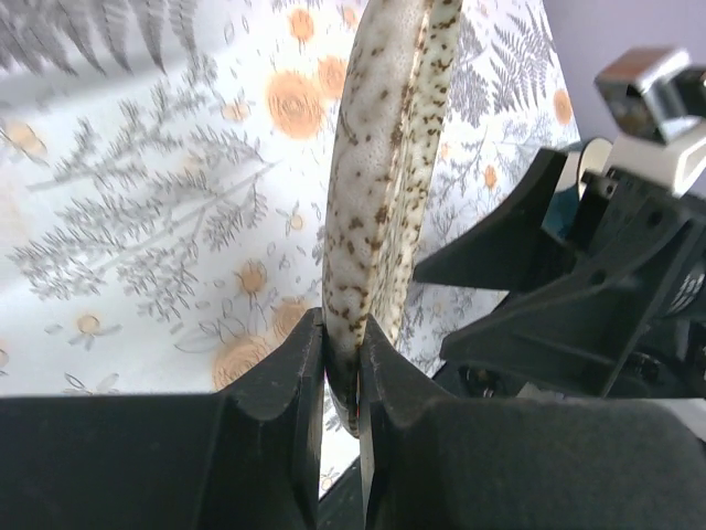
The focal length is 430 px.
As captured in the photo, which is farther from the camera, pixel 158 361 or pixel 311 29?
pixel 311 29

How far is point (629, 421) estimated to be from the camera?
32mm

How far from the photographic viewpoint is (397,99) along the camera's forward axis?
9.0 cm

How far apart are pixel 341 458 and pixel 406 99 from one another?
0.269 meters

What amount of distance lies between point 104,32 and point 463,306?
0.321 meters

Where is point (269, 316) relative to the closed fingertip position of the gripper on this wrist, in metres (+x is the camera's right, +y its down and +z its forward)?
(-0.045, 0.011, 0.121)

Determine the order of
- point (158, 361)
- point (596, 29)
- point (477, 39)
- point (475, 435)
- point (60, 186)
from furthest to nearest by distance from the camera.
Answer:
point (596, 29)
point (477, 39)
point (158, 361)
point (60, 186)
point (475, 435)

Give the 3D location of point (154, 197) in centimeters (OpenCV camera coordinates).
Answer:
(-10.2, -3.9, 23.1)

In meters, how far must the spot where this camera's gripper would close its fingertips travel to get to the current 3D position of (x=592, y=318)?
0.132

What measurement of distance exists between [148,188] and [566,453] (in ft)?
0.784

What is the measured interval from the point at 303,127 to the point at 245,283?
11.1cm

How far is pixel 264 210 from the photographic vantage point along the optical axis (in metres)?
0.270

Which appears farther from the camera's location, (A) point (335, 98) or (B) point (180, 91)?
(A) point (335, 98)

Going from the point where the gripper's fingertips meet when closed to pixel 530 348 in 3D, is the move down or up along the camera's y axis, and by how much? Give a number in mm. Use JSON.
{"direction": "down", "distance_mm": 21}

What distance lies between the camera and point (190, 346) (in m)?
0.241

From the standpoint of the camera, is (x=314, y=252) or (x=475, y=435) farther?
(x=314, y=252)

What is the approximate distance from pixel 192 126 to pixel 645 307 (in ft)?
0.805

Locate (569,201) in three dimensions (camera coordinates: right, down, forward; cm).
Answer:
(14.5, -4.3, 27.6)

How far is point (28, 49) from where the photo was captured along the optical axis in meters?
0.199

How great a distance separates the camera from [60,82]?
206mm

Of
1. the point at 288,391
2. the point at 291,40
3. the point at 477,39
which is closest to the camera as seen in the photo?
the point at 288,391

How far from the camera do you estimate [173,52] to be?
23.9 cm

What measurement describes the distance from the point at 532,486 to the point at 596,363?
21.5cm

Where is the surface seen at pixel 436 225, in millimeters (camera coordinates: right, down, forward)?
(77, -36, 364)

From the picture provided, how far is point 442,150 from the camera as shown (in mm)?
371

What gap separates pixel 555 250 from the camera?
270 mm

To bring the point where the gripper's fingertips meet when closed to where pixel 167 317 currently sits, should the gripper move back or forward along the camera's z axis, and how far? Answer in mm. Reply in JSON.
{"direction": "forward", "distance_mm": 84}
